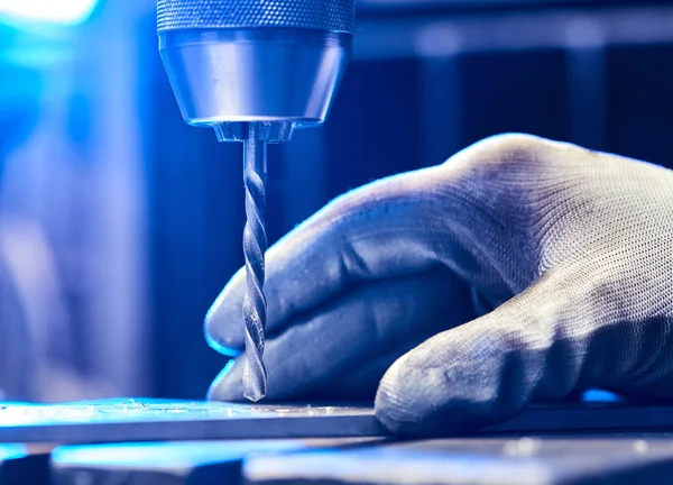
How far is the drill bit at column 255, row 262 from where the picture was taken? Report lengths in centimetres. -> 40.5
